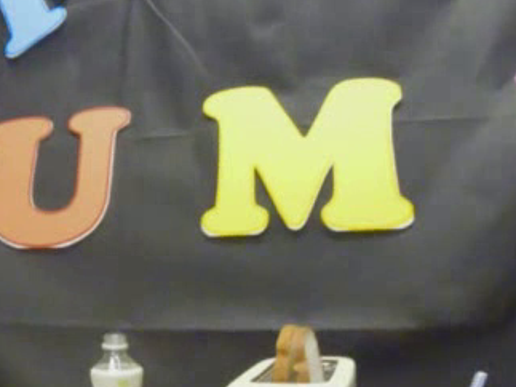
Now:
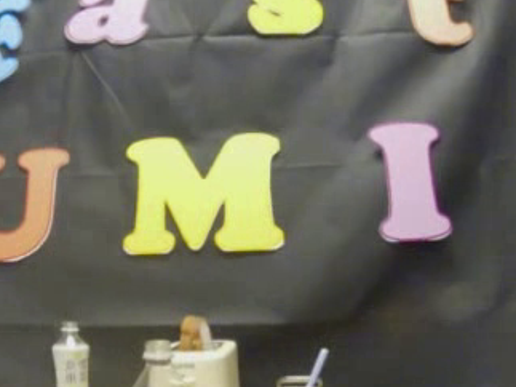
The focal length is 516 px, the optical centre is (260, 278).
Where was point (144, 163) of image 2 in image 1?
[226, 120]
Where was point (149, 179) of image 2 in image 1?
[233, 140]
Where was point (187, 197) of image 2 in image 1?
[283, 161]
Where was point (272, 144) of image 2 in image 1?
[392, 91]
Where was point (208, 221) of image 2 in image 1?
[312, 191]
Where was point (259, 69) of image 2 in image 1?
[365, 2]
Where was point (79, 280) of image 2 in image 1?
[146, 270]
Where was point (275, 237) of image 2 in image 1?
[402, 212]
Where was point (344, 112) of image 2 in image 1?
[479, 53]
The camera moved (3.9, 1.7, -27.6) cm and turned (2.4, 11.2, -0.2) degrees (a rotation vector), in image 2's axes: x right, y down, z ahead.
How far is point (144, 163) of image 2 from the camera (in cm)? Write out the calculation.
In image 1: (226, 120)
Lens distortion: too large to triangulate
Estimated depth ≈ 107.8 cm
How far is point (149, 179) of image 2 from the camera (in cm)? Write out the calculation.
In image 1: (233, 140)
Lens distortion: too large to triangulate
Estimated depth ≈ 107.3 cm
